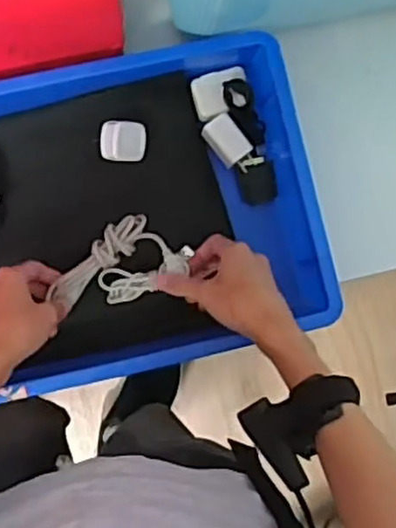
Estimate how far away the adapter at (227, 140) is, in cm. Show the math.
Opposite edges: (210, 120), (242, 160)
Actual span ≈ 5.2 cm
Apparent span = sqrt((242 - 210)^2 + (160 - 120)^2) = 51 px
Focal length ≈ 690 px
Depth = focal length * actual span / apparent span = 690 * 5.2 / 51 = 70.4 cm
